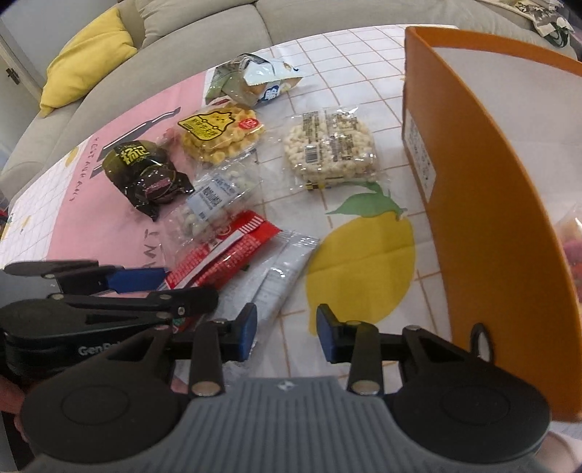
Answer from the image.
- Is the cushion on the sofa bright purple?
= No, it's yellow.
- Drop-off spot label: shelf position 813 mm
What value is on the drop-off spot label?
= 813 mm
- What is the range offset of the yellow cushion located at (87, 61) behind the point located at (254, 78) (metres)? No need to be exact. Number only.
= 0.38
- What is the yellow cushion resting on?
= The sofa.
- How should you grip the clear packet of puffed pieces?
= Gently, so the contents aren't crushed.
